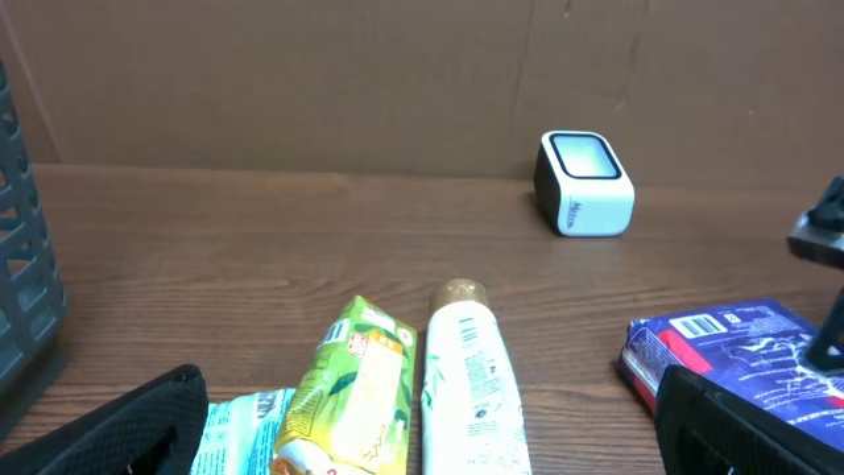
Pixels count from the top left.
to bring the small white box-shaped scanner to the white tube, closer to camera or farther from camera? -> Closer
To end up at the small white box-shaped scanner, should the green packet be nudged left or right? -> Right
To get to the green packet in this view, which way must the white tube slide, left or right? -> Left
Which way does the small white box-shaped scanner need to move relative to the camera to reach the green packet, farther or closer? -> Closer
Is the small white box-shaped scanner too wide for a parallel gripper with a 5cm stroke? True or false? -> True
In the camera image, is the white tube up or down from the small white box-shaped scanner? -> Down
